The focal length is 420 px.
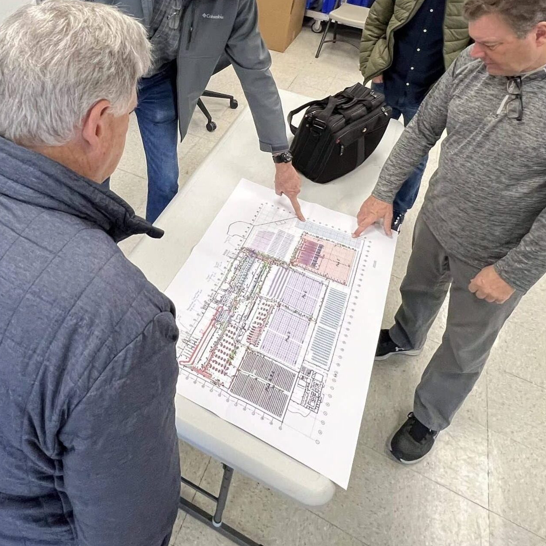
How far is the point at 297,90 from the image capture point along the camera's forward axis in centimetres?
325

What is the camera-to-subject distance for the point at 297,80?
3347 mm

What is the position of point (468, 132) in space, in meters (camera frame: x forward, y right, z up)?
(0.99, 0.46, 0.33)

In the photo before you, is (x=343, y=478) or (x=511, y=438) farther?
(x=511, y=438)

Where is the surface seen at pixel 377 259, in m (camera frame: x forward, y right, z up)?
(1.05, 0.26, 0.03)

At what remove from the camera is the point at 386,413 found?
162 centimetres

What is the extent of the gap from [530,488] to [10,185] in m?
1.80

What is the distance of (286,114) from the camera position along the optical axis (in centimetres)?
148

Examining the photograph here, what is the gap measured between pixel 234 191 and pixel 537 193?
733mm

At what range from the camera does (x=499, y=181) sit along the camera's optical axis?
0.95 m

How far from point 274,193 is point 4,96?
78cm

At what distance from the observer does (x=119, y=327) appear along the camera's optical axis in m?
0.45

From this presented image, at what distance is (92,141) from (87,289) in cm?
19

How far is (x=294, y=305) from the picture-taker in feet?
3.00

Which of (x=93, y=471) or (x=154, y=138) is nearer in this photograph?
(x=93, y=471)

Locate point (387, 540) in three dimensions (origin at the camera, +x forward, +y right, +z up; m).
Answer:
(1.35, 0.37, -0.87)

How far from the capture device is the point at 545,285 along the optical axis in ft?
6.96

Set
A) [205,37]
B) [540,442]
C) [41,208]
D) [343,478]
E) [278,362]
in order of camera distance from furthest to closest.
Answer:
[540,442] > [205,37] > [278,362] > [343,478] > [41,208]

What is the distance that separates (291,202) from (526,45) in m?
0.61

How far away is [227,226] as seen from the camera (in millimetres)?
1060

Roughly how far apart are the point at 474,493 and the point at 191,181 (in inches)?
55.7

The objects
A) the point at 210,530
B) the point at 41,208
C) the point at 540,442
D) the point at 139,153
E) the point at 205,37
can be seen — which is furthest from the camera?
the point at 139,153
